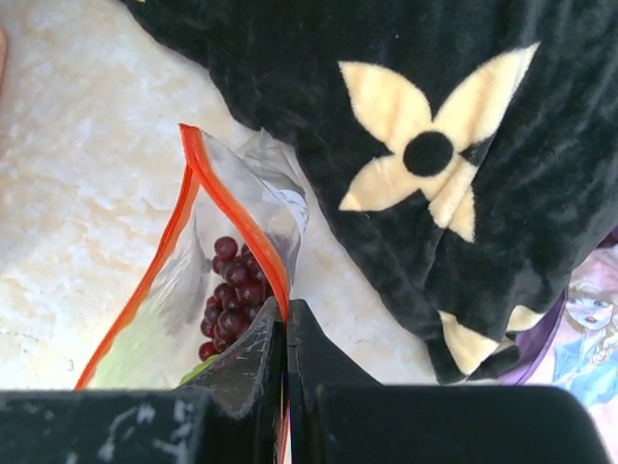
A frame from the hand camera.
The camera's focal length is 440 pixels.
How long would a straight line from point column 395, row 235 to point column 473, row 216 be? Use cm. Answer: The distance of point column 395, row 235 from point column 473, row 216 is about 6.6 cm.
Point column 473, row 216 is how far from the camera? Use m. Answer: Seen from the camera, point column 473, row 216 lies at a depth of 0.310 m.
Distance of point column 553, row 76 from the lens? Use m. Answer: The camera sees point column 553, row 76 at a depth of 0.281 m.
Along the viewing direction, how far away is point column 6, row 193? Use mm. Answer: Point column 6, row 193 appears at a camera distance of 368 mm.
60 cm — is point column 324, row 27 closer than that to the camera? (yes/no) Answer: yes
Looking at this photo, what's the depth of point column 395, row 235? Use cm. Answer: In camera coordinates, point column 395, row 235 has a depth of 35.5 cm.
